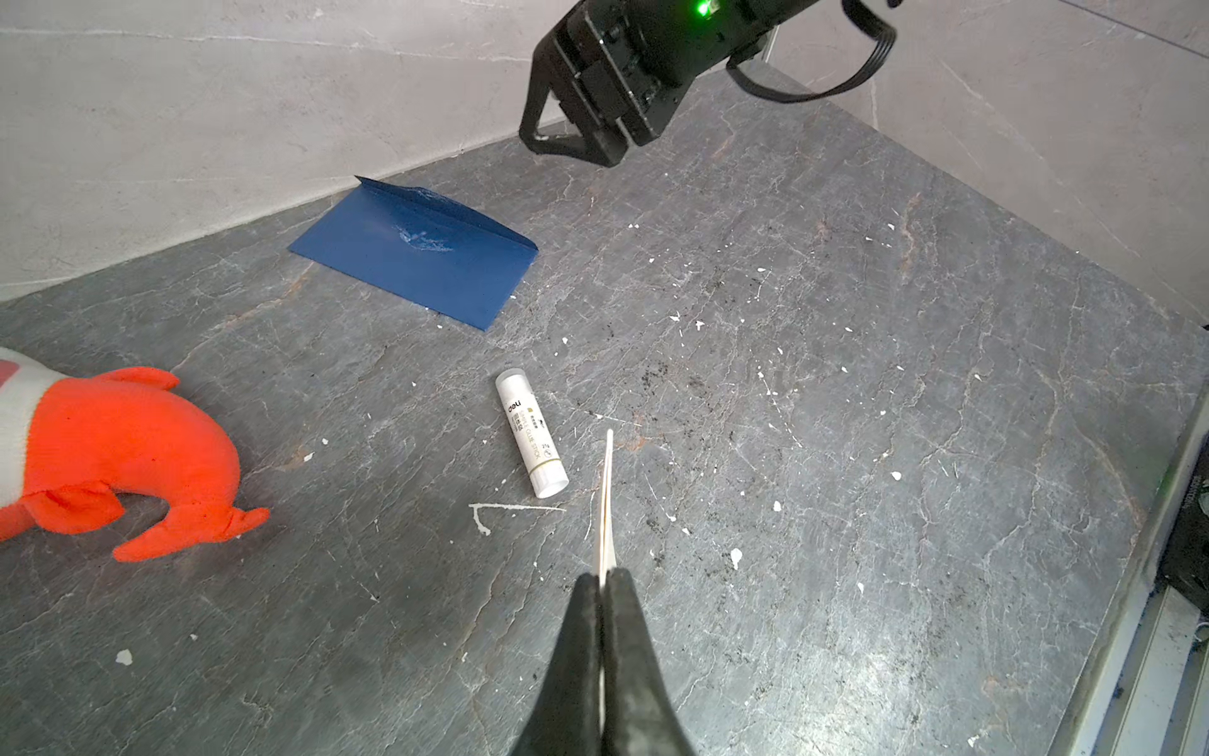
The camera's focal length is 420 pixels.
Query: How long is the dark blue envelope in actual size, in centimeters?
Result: 21.7
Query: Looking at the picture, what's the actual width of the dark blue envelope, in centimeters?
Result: 11.4
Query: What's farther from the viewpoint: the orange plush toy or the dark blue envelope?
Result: dark blue envelope
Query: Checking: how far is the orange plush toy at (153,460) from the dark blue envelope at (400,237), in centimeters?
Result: 25.7
